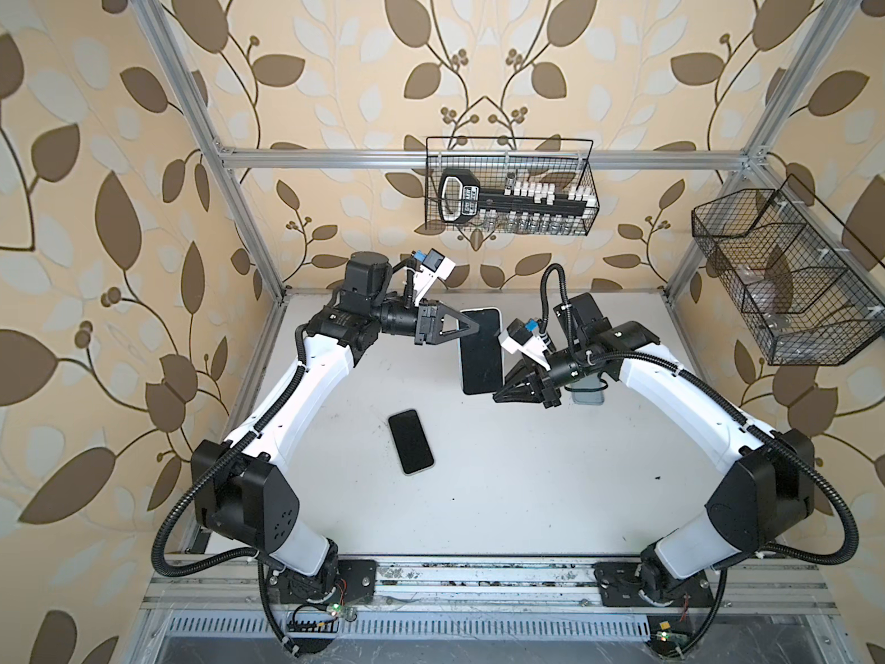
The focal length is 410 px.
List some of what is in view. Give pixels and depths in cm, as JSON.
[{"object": "black phone", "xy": [412, 444], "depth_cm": 92.0}, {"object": "black tool in basket", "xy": [462, 197], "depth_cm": 84.7}]
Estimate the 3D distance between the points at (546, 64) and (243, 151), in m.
0.673
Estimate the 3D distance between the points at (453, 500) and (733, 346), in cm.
76.6
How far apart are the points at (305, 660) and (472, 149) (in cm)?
102.3
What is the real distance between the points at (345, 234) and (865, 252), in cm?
104.9
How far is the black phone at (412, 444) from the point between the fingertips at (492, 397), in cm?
29.1
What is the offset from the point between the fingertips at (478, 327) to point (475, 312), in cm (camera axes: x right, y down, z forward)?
-0.5, -2.4, 0.1
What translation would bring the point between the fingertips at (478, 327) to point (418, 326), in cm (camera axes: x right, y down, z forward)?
-9.3, -0.1, -4.8
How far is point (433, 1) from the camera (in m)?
0.730
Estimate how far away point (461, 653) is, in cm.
69.1
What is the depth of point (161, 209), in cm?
78.4
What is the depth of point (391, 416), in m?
0.967
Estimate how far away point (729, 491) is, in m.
0.454
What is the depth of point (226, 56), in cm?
80.0
